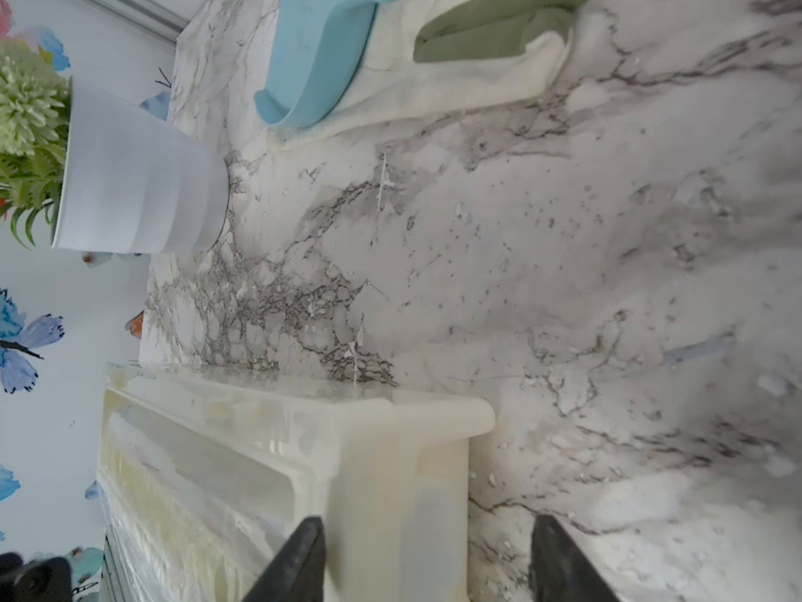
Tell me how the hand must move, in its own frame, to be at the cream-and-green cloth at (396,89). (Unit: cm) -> left by 1.2, up by 9.4, forward by 15.6
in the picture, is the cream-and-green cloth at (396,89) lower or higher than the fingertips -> higher
